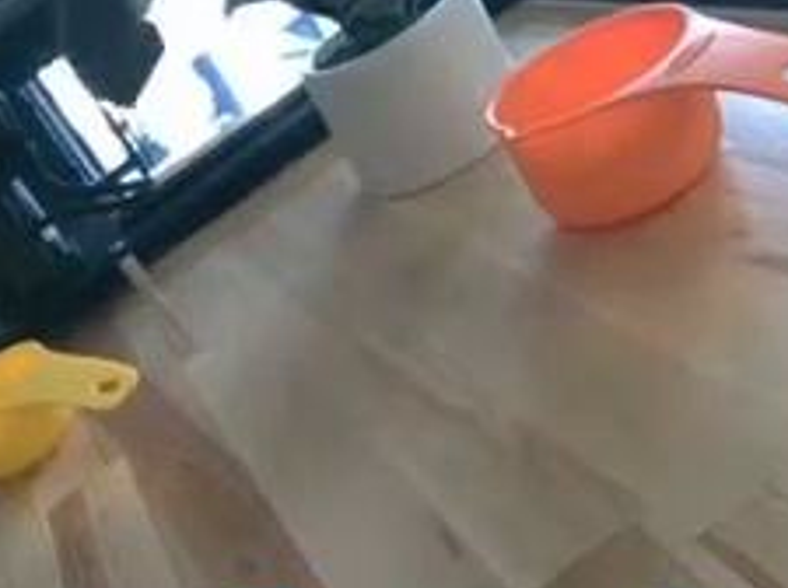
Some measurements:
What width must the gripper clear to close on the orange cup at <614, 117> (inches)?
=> 3.9 in
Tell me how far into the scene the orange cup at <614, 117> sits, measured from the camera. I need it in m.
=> 0.409 m
